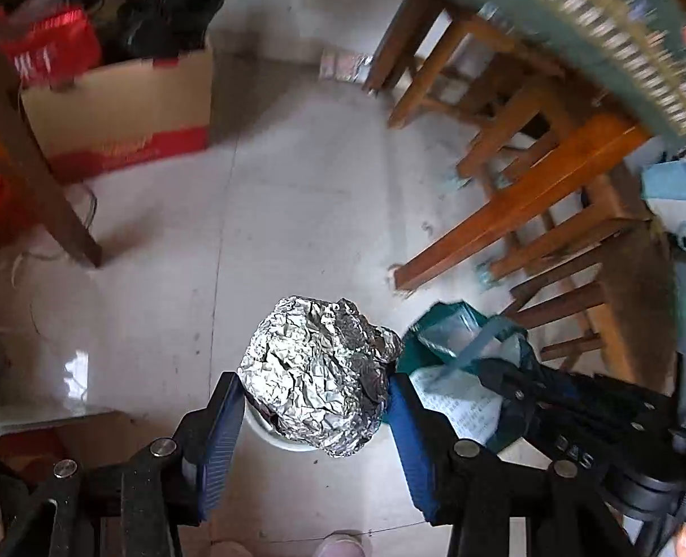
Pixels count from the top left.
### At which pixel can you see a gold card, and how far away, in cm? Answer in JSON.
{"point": null, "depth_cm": null}

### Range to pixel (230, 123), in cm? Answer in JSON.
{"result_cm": 78.6}

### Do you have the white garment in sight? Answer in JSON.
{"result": false}

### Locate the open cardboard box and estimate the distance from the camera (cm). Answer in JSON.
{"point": [129, 106], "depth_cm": 49.9}

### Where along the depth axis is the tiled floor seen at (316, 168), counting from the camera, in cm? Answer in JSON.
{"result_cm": 81.9}

